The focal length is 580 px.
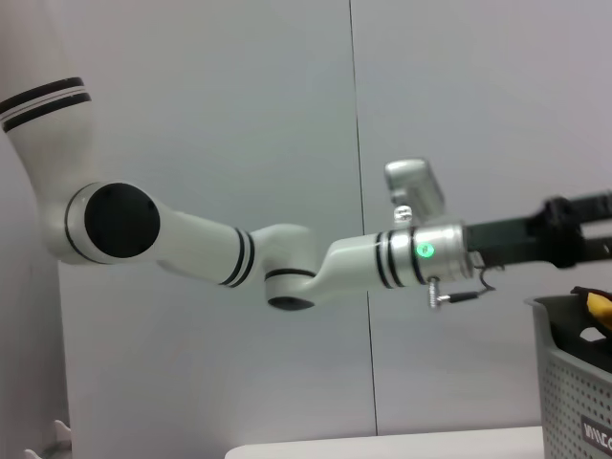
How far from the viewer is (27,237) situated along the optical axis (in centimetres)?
239.7

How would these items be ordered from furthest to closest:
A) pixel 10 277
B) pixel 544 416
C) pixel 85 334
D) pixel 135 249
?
pixel 10 277, pixel 85 334, pixel 544 416, pixel 135 249

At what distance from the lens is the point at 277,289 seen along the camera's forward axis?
554 millimetres

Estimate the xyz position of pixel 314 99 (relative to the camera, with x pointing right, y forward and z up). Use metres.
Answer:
(0.002, 0.751, 0.170)

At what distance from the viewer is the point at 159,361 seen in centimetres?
74.6

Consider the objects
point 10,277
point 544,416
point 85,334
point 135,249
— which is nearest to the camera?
point 135,249

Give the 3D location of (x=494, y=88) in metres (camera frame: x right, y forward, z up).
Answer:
(0.242, 0.773, 0.189)

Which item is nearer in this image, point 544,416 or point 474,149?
point 544,416

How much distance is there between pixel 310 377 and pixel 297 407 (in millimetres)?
43

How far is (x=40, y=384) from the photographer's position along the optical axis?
246.8 centimetres

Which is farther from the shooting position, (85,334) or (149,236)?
(85,334)

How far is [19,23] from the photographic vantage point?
16.96 inches

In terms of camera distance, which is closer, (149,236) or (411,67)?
(149,236)

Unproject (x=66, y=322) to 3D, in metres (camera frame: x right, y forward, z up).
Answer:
(-0.309, 0.735, -0.116)

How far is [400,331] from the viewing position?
771 mm

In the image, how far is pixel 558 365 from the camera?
56.5 centimetres

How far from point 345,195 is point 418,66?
19.4 centimetres

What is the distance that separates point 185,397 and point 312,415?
0.548 ft

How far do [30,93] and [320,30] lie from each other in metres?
0.419

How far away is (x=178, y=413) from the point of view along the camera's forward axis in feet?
2.464

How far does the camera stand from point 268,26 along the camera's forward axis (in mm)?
743

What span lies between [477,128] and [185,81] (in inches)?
15.18

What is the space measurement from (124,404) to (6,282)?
1.807m
